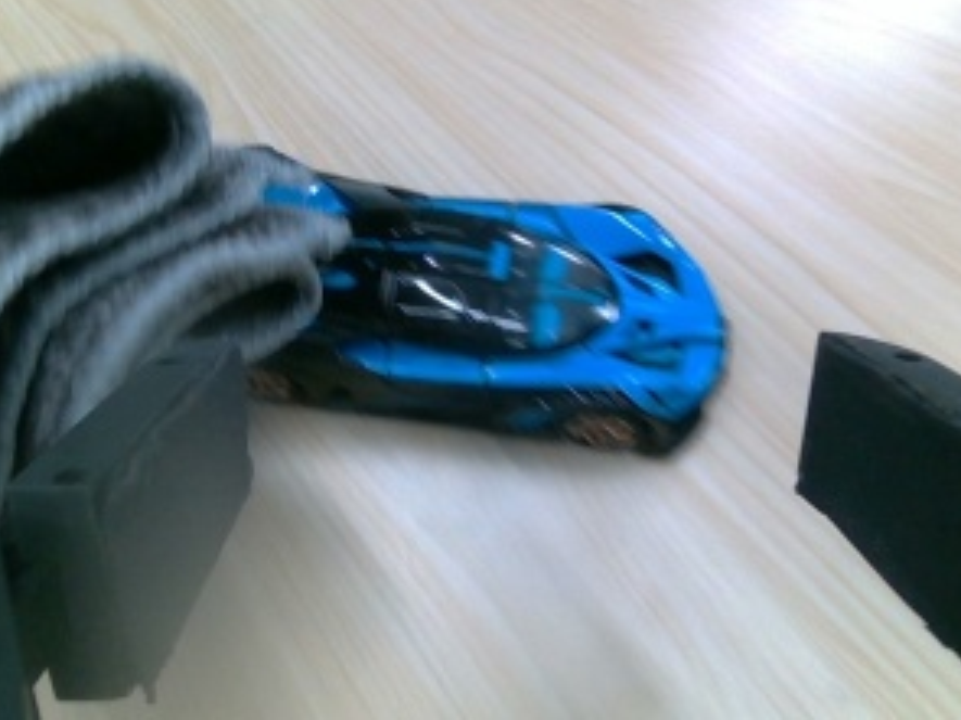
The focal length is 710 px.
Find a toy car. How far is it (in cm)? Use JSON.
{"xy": [522, 317], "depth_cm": 18.0}
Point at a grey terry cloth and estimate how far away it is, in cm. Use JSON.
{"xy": [24, 226], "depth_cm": 11.5}
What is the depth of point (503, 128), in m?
0.260
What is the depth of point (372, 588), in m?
0.169
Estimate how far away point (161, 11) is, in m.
0.314
